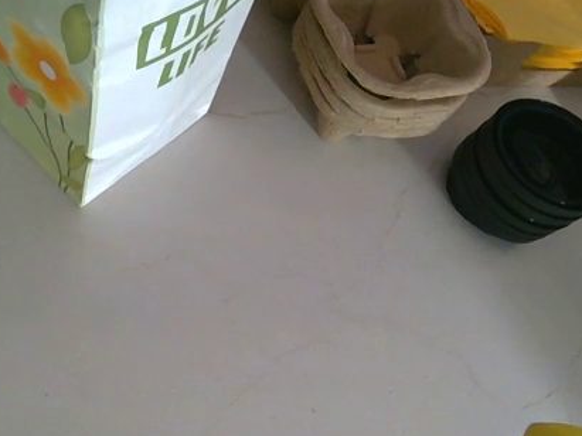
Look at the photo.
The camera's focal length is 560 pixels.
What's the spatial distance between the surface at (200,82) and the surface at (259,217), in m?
0.093 meters
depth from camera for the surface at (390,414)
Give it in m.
Estimated at 0.330 meters.
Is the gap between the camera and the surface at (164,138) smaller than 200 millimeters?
no
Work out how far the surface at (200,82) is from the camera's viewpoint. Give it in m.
Estimated at 0.302 meters.
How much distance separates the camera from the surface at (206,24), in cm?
Close to 24.6 centimeters.
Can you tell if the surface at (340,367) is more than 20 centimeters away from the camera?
yes
